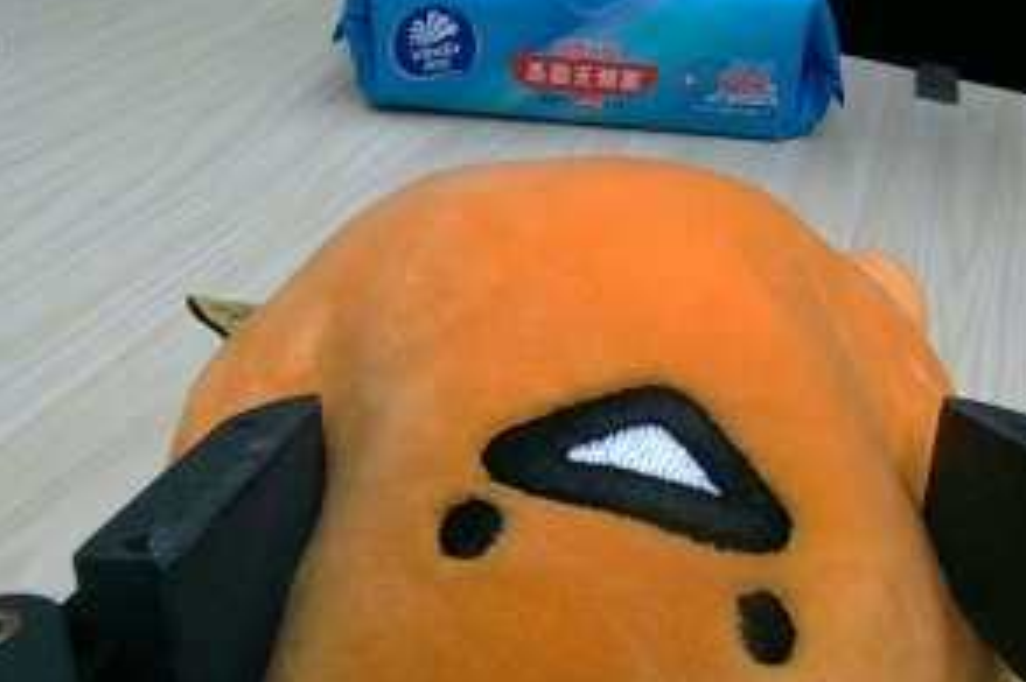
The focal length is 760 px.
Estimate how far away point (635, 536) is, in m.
0.076
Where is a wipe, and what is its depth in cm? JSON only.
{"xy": [646, 47], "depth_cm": 30.4}
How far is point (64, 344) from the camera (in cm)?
21.4
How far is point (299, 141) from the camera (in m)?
0.307
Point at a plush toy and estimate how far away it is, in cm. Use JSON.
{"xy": [625, 613], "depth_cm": 7.3}
